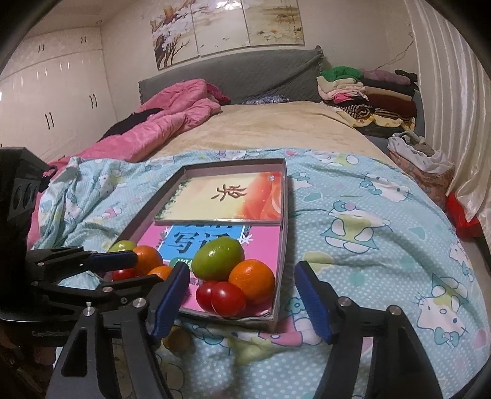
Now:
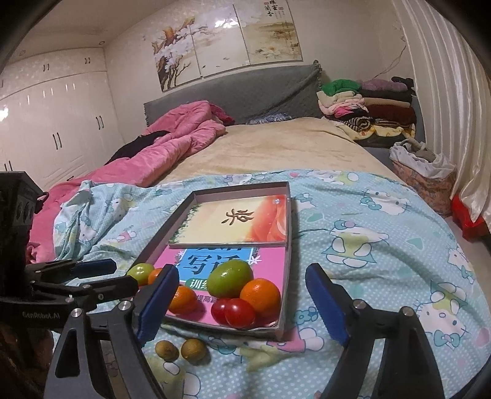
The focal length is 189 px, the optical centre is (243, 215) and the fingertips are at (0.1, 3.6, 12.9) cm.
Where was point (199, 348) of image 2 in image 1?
[183, 337]
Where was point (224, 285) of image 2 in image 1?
[211, 266]
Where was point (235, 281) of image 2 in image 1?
[224, 262]
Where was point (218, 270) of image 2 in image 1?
[205, 249]
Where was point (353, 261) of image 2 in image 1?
[353, 245]
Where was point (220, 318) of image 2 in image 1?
[206, 304]
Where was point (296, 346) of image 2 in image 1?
[292, 339]
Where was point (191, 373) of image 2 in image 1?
[173, 365]
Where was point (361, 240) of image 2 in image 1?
[363, 223]
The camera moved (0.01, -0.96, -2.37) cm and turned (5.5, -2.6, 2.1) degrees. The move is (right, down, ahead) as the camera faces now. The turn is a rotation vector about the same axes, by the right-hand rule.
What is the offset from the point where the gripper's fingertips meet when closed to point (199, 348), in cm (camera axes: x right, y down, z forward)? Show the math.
In image 1: (183, 337)
Lens distortion: too large to triangulate
Depth ≈ 15.3 cm
Right of the camera ≈ -4.4 cm
Down from the camera ≈ 13.5 cm
Offset = (right, down, depth) − fingertips = (-4.4, 13.5, 15.3) − (0.1, 3.6, 12.9) = (-4.5, 9.9, 2.4) cm
Is that point where the fingertips would close? no
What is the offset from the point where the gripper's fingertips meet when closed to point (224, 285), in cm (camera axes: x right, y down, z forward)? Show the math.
In image 1: (211, 266)
Lens distortion: small
Without the rotation = (211, 266) rotated by (-5.5, 2.6, -2.1) degrees = (221, 287)
Disparity in x = 221 − 224 = -3 px, too small to triangulate
Depth ≈ 18.6 cm
Right of the camera ≈ -2.0 cm
Down from the camera ≈ 7.3 cm
Offset = (right, down, depth) − fingertips = (-2.0, 7.3, 18.6) − (0.1, 3.6, 12.9) = (-2.1, 3.7, 5.7) cm
Is that point where the fingertips would close? no
